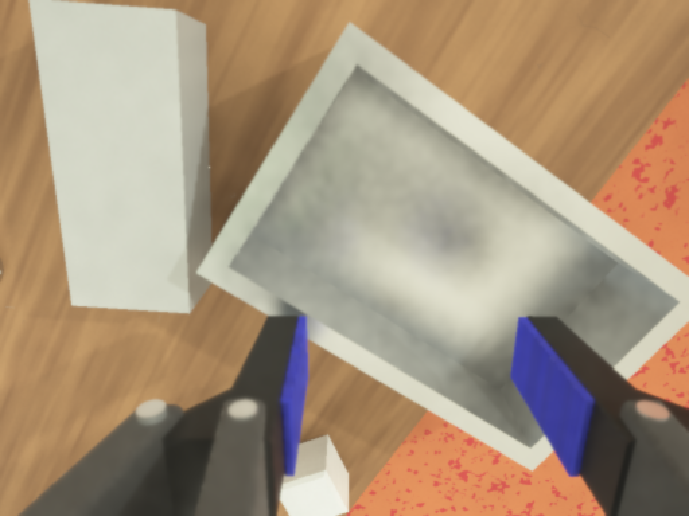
The point at column 144, row 20 and the block near column 316, row 481: which of them is farther from the lens? Tell me briefly.
Looks like the block near column 316, row 481.
The point at column 176, row 101 and the tray near column 433, row 249: which of them is farther from the lens? Tell me briefly.
Looks like the tray near column 433, row 249.
The point at column 41, row 440 and the point at column 249, row 83: which of them is farther from the lens? Tell me briefly.
Looks like the point at column 41, row 440.
The point at column 654, row 268 and the point at column 211, row 387: which of them is farther from the lens? Tell me briefly.
Looks like the point at column 211, row 387.
Quick one: depth of the point at column 662, row 331? Round it. Tell me briefly.
0.13 meters from the camera.
Between the tray near column 433, row 249 and the point at column 654, row 268, how far is it? Round it. Tell me briefly.
~0.06 meters
